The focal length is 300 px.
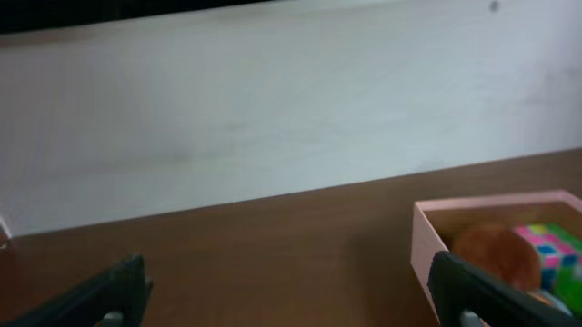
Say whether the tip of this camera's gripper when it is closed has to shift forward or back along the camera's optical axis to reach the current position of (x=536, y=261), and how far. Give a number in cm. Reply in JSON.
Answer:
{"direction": "forward", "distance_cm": 22.6}

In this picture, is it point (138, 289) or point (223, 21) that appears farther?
point (223, 21)

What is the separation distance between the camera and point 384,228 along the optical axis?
51.0 centimetres

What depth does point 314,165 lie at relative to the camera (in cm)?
65.2

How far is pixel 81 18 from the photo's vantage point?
1.641ft

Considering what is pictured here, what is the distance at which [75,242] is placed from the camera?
0.584m

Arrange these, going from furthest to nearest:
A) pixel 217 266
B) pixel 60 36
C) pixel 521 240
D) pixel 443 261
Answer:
pixel 60 36 > pixel 217 266 > pixel 521 240 > pixel 443 261

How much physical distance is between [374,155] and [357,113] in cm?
10.7

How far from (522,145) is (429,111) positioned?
10.53 inches

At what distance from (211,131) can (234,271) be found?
0.281m

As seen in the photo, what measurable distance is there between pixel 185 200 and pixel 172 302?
26.8 centimetres

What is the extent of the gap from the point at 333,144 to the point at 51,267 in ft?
1.883

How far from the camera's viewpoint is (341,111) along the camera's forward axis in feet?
2.014

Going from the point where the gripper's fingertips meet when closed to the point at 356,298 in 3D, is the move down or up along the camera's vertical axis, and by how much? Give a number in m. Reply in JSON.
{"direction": "down", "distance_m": 0.142}

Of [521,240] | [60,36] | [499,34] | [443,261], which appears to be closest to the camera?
[443,261]

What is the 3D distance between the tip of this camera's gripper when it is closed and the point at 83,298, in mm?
55

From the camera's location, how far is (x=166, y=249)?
52.7 cm

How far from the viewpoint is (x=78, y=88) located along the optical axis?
21.21 inches

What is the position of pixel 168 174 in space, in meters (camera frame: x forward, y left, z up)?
(0.619, 0.259, -0.022)

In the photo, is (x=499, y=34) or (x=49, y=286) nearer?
(x=49, y=286)

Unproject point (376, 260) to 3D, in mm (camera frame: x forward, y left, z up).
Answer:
(442, -126, -144)

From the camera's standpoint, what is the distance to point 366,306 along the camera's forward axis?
370mm

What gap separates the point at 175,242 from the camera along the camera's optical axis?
0.544 metres

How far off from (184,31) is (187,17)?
0.024m

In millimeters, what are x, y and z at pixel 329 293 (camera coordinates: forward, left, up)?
(395, -51, -174)

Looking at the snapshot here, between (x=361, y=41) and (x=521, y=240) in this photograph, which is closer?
(x=521, y=240)

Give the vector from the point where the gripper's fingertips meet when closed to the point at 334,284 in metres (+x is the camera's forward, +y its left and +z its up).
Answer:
(0.314, -0.060, -0.134)
